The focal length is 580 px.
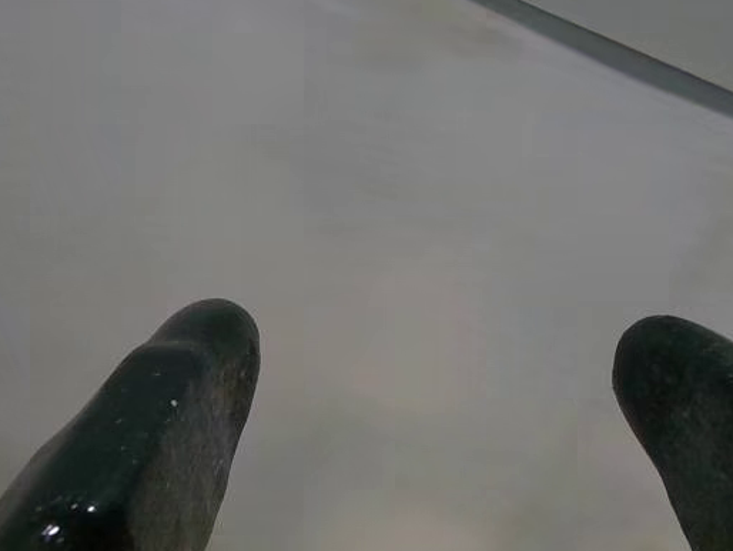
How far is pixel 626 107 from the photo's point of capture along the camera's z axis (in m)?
0.333

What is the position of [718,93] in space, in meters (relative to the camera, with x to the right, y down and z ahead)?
(0.203, -0.105, 0.323)

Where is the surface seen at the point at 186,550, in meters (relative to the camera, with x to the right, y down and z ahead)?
(-0.022, 0.034, 0.073)

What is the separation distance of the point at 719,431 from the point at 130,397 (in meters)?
0.072

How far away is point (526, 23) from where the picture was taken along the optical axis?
1.032 feet

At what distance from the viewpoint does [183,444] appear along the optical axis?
68 mm

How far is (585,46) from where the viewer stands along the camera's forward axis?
31.7 centimetres

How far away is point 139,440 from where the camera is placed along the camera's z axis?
0.062 meters

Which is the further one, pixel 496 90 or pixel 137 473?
pixel 496 90

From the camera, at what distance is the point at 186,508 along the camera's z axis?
71 millimetres

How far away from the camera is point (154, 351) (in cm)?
7.7

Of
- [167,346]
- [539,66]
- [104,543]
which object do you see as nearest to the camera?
[104,543]

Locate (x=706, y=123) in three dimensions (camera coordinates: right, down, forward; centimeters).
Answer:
(20.2, -9.1, 33.3)

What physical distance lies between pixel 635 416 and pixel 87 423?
3.19 inches

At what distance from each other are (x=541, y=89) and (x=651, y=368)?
279 millimetres

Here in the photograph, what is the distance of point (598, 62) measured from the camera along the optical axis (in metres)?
0.321

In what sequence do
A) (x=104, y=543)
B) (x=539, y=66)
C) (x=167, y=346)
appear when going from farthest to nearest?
(x=539, y=66) → (x=167, y=346) → (x=104, y=543)

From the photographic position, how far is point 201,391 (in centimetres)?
7.3

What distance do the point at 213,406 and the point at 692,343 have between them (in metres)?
0.070

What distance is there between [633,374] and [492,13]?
273 mm

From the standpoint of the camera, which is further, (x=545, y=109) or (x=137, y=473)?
(x=545, y=109)
